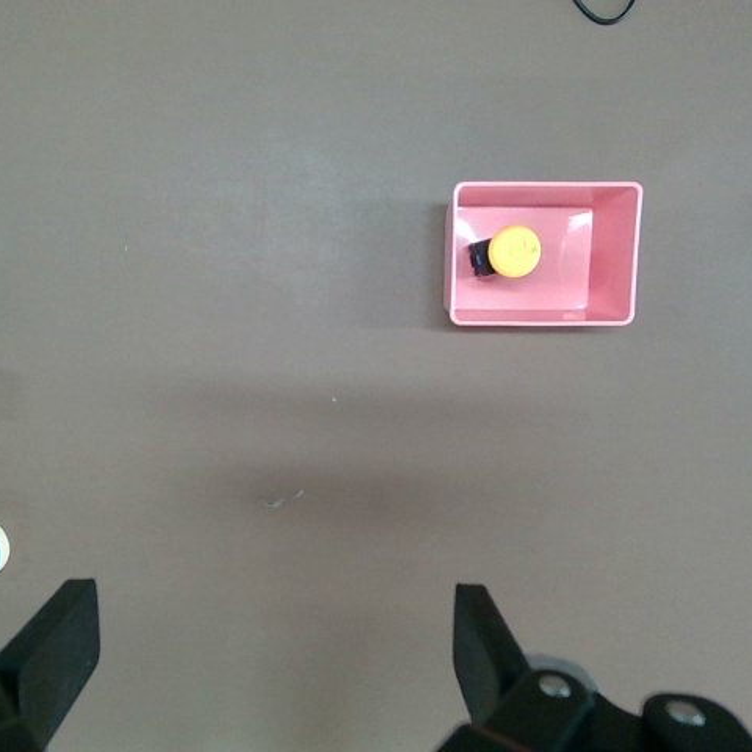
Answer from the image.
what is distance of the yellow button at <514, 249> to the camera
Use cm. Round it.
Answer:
45
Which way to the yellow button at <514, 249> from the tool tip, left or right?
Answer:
right
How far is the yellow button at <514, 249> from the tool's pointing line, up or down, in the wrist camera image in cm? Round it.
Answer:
12 up
